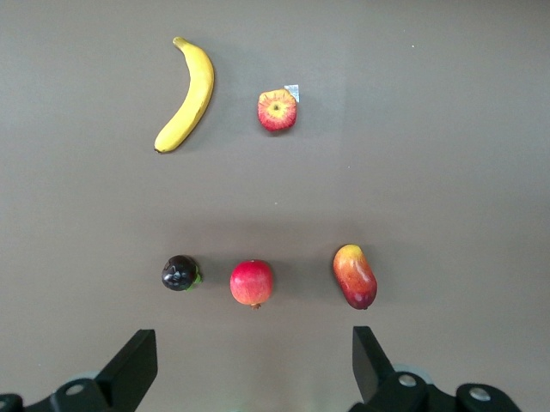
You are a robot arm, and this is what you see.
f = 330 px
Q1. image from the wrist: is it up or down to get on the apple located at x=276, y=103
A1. Up

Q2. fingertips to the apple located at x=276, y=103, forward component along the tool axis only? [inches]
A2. 15 in

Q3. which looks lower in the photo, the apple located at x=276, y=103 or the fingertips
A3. The fingertips

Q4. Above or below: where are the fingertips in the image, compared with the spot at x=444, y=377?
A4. Above

